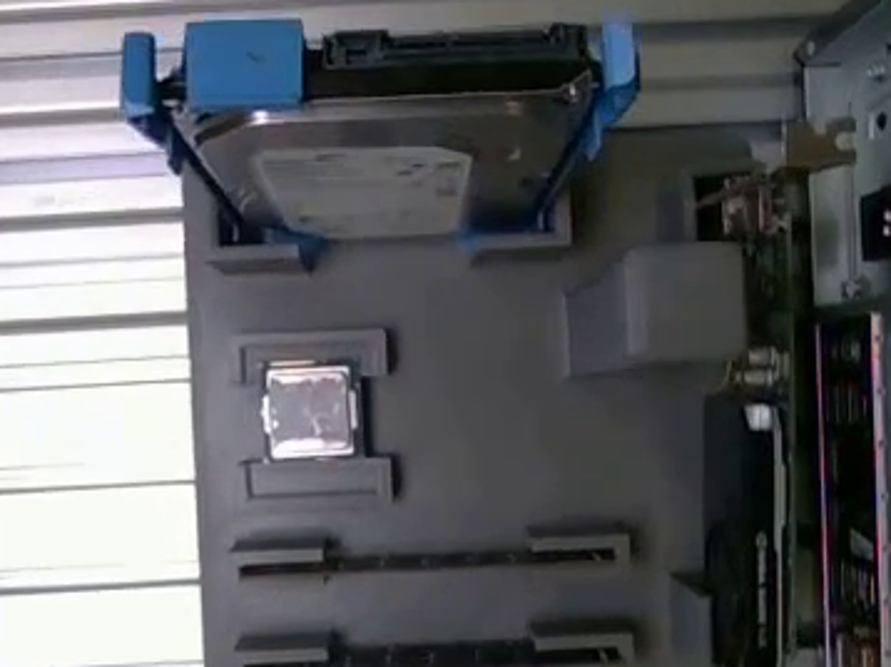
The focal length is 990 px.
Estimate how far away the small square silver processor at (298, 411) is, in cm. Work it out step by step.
Physical span ≈ 3.4 cm
Edges: (262, 411), (357, 411)
Apparent span = 357 − 262 = 95 px
Distance from the camera = focal length × physical span ÷ apparent span = 990 × 3.4 ÷ 95 = 35.4 cm
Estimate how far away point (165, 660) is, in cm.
37.9
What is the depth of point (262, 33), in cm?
21.9
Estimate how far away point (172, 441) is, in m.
0.378
